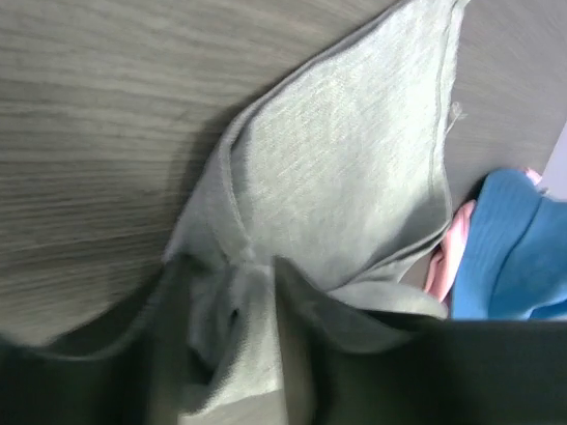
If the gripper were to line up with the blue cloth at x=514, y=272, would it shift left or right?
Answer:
right
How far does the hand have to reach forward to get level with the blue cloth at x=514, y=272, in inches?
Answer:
approximately 4.7 in
